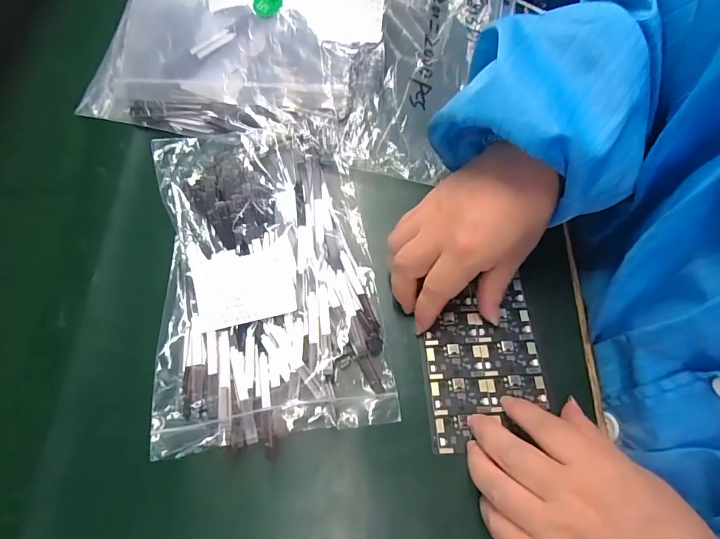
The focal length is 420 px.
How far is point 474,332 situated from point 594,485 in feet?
0.356

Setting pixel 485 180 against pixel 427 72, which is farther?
pixel 427 72

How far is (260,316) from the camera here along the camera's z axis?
29.2 centimetres

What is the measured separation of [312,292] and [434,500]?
0.495ft

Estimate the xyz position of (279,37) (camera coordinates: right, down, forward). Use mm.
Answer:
(-67, -192, 346)

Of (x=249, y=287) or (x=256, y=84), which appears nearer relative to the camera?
(x=249, y=287)

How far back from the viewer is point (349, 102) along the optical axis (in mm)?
347

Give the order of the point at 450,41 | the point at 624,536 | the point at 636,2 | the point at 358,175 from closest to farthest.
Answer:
1. the point at 624,536
2. the point at 636,2
3. the point at 358,175
4. the point at 450,41

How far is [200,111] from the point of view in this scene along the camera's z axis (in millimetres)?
357

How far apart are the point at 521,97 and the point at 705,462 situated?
206mm

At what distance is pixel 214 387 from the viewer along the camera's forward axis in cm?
27.2

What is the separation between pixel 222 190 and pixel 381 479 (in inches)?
9.26

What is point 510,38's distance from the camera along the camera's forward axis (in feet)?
0.759

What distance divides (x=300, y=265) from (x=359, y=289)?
0.153 feet

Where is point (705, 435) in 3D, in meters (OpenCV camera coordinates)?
(0.173, 0.084, 0.221)

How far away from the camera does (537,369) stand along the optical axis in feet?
0.929

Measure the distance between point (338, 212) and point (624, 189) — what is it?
7.17 inches

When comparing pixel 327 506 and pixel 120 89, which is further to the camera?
pixel 120 89

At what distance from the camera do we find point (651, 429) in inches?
9.65

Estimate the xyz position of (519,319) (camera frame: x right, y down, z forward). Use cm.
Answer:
(10.9, 3.5, 29.7)

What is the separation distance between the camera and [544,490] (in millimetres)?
218

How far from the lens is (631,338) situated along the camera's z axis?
0.825ft

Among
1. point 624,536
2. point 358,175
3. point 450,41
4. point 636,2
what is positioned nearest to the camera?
point 624,536
